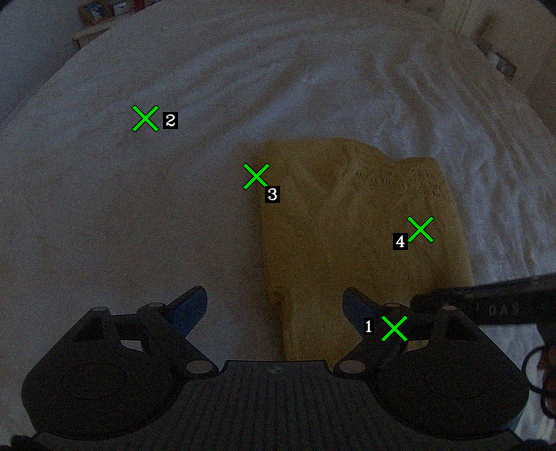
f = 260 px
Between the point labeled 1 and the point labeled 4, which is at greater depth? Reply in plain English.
It would be the point labeled 4.

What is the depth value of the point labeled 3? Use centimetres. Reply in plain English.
About 24.3 centimetres.

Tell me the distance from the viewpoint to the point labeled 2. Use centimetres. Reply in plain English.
Looks like 27.1 centimetres.

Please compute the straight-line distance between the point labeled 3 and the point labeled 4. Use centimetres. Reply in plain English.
About 17.1 centimetres apart.

